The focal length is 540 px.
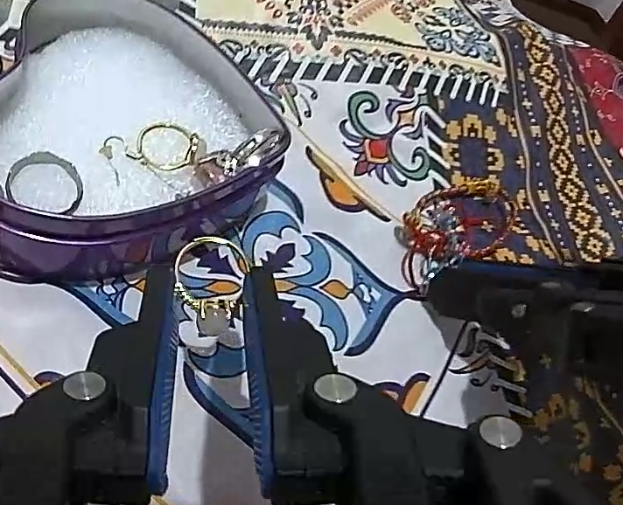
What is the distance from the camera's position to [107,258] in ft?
0.47

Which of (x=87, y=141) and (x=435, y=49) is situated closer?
(x=87, y=141)

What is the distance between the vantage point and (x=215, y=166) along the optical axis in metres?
0.16

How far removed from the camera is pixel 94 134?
5.93 inches

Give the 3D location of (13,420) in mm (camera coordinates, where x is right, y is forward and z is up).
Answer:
(-43, 70, -28)

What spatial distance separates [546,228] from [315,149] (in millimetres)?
134

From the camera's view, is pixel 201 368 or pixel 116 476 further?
pixel 201 368

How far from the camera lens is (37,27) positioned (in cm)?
15.4

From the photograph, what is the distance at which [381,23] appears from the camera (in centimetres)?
24.5

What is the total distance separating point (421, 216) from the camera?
22.9cm

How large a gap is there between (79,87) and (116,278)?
6.4cm

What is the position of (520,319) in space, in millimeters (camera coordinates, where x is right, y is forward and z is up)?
(68, 167, -24)

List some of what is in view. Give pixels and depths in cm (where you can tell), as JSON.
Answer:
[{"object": "dark ring", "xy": [44, 182]}, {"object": "heart-shaped purple tin", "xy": [116, 225], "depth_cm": 13.2}, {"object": "gold ring", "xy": [208, 278]}, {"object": "gold hoop earring", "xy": [164, 147]}]

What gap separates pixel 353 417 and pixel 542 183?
239mm

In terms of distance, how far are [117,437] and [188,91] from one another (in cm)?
12.8

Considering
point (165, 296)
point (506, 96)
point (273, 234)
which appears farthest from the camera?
point (506, 96)

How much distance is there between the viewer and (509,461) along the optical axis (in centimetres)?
7.2

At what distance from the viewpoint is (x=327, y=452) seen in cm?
7.7
